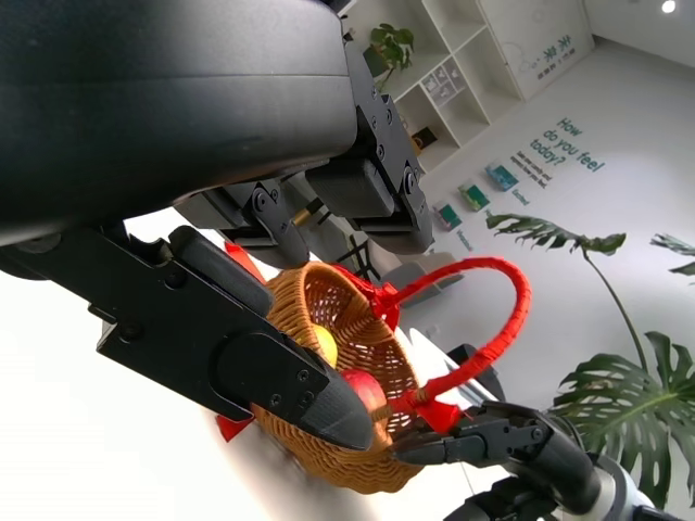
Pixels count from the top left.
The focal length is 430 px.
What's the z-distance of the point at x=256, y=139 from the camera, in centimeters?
That's 7.5 centimeters.
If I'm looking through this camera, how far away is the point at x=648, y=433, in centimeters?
Roughly 130.2 centimeters from the viewpoint.
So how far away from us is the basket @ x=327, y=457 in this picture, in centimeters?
The basket @ x=327, y=457 sits about 29.5 centimeters away.
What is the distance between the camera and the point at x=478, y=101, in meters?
Approximately 3.972 meters.
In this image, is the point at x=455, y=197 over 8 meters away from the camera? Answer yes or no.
no
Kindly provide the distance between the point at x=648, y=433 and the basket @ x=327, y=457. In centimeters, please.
Best guess: 142.1 centimeters.
